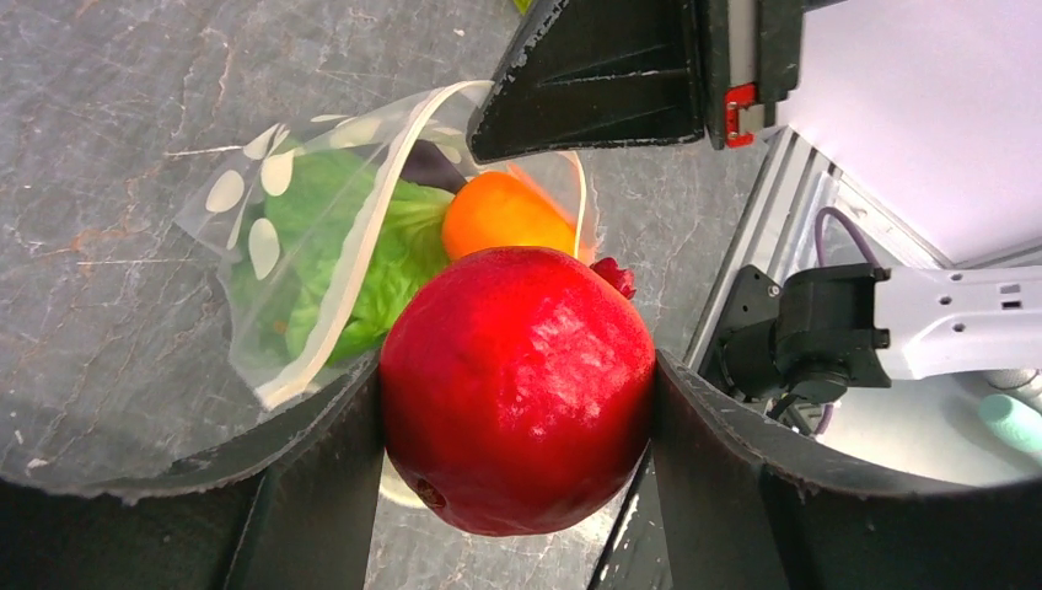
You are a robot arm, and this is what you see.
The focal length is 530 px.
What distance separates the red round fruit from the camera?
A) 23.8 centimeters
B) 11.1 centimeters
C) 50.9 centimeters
B
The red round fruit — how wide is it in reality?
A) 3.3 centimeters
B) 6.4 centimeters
B
